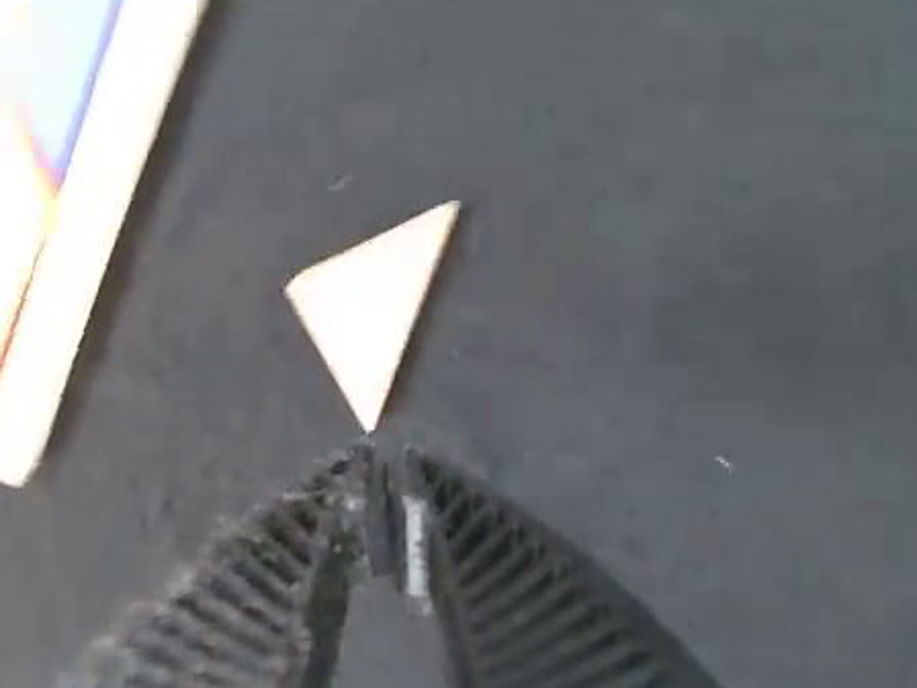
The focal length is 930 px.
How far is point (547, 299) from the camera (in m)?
0.19
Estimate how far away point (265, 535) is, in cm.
11.2
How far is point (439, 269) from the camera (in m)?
0.19
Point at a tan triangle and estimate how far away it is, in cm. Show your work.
Location: (357, 302)
Edge pixels: (300, 273), (415, 317)
Apparent size = √((415 − 300)² + (317 − 273)²) = 123 px
Real size ≈ 2.5 cm
Distance from the camera = focal length × real size ÷ apparent size = 930 × 2.5 ÷ 123 = 18.9 cm
